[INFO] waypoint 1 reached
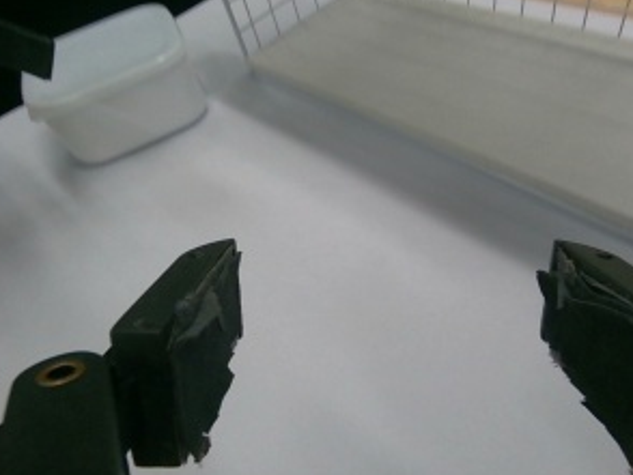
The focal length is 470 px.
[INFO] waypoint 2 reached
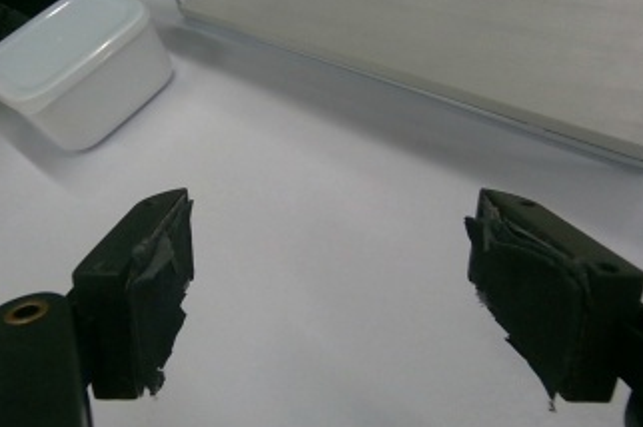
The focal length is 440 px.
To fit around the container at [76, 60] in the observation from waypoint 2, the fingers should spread 11.5 centimetres.
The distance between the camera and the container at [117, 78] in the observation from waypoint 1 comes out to 33.4 centimetres.
